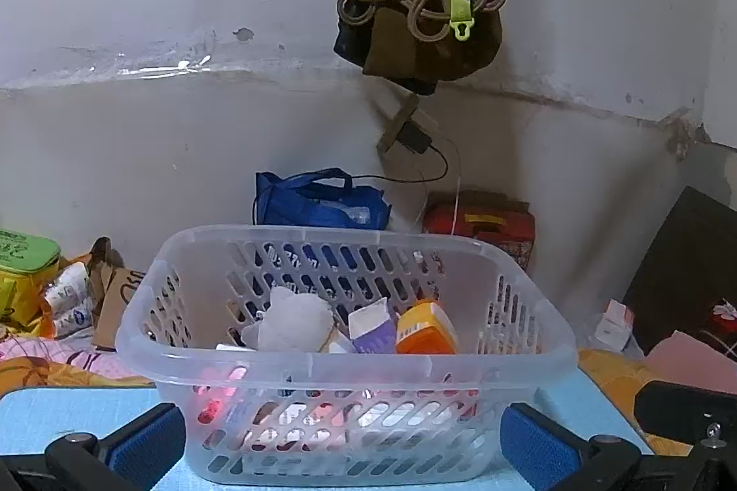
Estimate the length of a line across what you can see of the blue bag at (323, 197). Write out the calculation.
Actual size ≈ 25.4 cm
Opposite edges: (256, 194), (384, 200)
Size in pixels = √((384 - 256)² + (200 - 194)²) = 128 px
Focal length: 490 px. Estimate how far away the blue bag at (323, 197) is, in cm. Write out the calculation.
Depth = focal length × actual size / size in pixels = 490 × 25.4 / 128 = 97.2 cm
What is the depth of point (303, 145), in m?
0.952
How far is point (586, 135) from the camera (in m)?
1.007
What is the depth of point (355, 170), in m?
0.992
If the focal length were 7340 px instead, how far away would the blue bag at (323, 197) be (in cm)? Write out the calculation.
Depth = focal length × actual size / size in pixels = 7340 × 25.4 / 128 = 1456.5 cm
